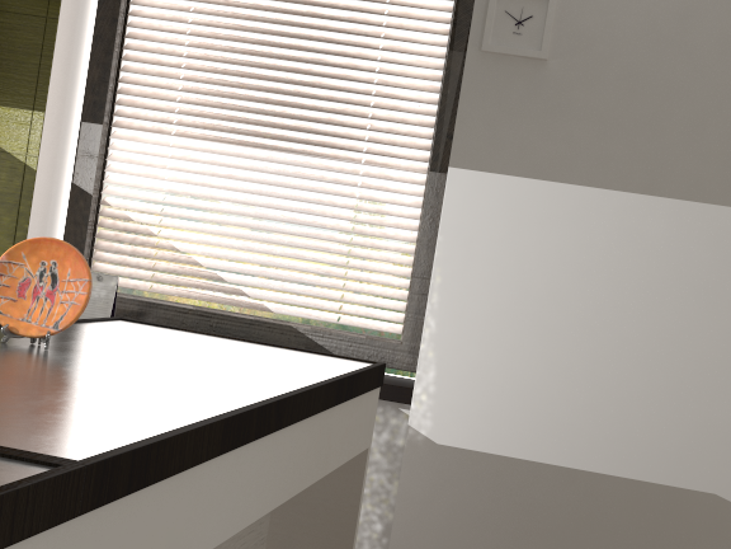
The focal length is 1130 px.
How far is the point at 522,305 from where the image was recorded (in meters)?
3.05

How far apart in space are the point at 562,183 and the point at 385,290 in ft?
2.31

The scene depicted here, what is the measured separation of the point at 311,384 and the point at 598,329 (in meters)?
1.20

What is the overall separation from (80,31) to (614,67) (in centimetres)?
168

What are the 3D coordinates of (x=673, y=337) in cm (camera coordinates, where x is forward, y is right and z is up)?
(295, 82, -17)

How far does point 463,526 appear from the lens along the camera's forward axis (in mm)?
3077

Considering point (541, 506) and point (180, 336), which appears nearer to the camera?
point (180, 336)

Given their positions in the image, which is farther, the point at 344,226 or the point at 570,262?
the point at 344,226

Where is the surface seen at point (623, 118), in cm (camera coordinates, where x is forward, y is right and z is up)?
(299, 69, 42)

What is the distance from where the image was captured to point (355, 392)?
7.68 feet

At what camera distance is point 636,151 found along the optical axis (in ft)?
9.78

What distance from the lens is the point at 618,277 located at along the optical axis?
2987 millimetres

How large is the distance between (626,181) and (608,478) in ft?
2.64

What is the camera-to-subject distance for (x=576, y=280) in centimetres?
301

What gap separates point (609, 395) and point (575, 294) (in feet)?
0.95

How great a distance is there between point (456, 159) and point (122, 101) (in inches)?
46.1

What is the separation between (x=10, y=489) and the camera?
104 cm

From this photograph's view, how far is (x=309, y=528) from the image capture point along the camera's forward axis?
8.59 feet

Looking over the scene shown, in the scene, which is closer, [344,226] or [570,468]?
[570,468]

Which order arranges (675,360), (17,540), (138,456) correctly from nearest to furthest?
(17,540) < (138,456) < (675,360)

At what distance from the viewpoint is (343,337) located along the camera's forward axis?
11.3ft

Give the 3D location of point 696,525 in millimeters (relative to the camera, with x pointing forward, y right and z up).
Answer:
(2936, 885, -673)

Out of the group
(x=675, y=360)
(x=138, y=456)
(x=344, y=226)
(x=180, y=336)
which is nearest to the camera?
(x=138, y=456)
